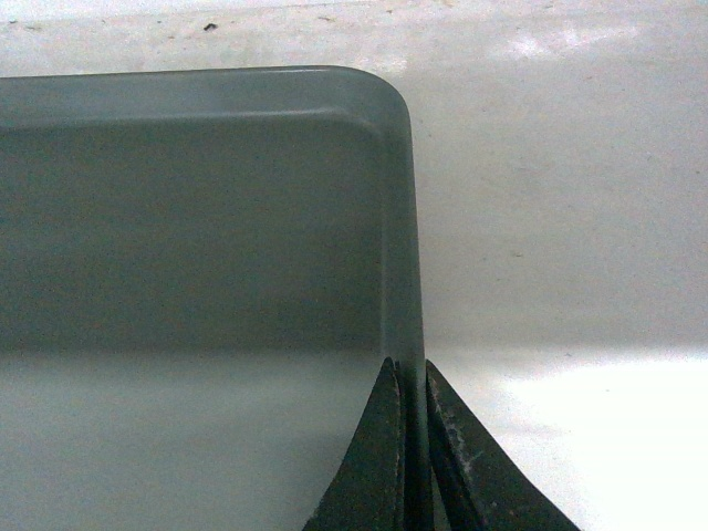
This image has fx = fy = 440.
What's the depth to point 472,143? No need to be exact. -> 7 inches
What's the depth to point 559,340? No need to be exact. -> 5 inches
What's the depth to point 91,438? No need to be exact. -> 4 inches
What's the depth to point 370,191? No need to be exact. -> 6 inches
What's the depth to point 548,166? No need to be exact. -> 6 inches
